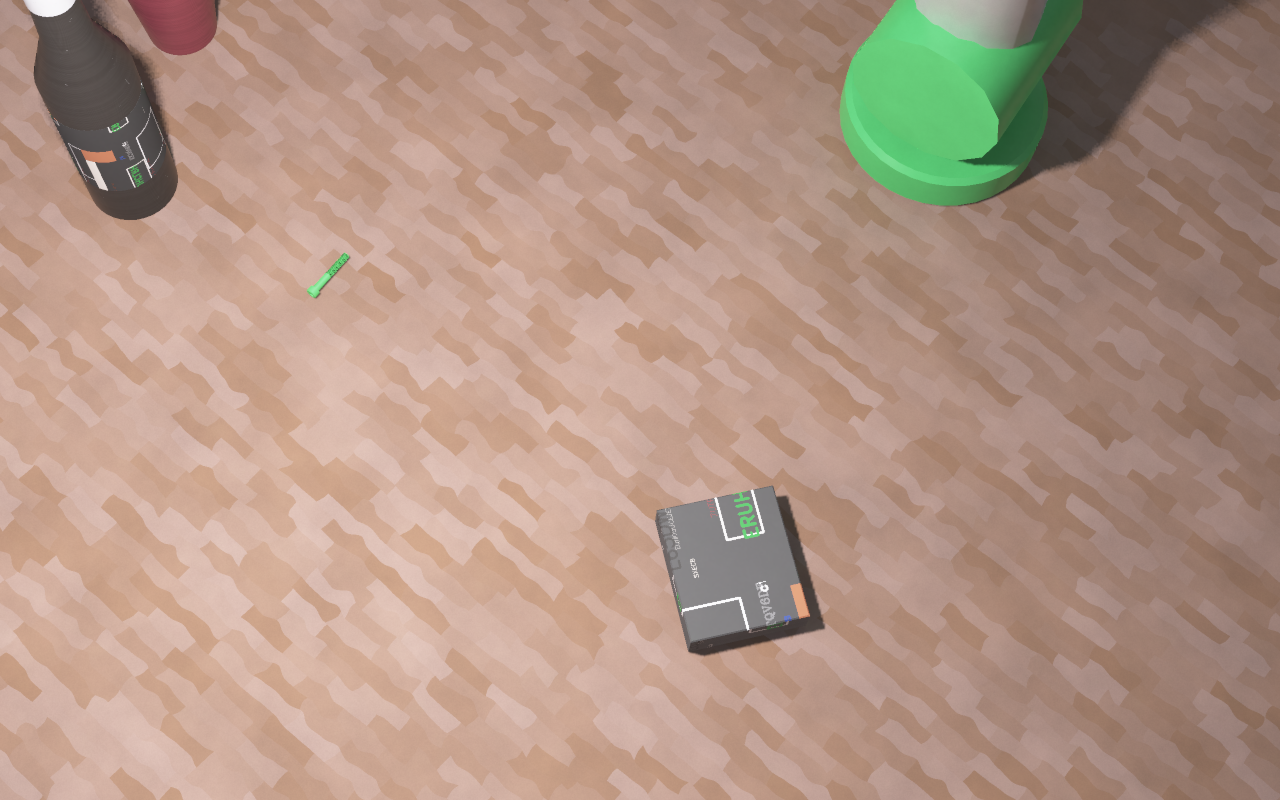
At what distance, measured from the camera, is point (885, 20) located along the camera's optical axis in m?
1.136

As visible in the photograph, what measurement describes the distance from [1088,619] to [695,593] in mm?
252

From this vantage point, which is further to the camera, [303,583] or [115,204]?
[115,204]

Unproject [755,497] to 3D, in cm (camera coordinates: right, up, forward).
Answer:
(7.3, -6.2, 111.8)

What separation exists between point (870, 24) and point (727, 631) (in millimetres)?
476

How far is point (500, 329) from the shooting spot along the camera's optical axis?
1182 millimetres

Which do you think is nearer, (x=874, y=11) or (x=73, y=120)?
(x=73, y=120)

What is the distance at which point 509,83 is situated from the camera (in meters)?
1.256

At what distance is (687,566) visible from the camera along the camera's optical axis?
1099 millimetres

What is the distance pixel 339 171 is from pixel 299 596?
0.998 ft

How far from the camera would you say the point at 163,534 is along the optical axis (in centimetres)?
111.8

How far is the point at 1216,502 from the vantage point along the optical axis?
1.154 metres

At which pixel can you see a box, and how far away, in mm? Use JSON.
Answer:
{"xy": [731, 568], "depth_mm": 1099}

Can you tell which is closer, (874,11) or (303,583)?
(303,583)

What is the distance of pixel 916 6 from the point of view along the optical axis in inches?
44.14

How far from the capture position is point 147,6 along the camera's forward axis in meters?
1.190

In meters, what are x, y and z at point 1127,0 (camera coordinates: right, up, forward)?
(0.359, 0.294, 1.305)

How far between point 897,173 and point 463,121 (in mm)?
304
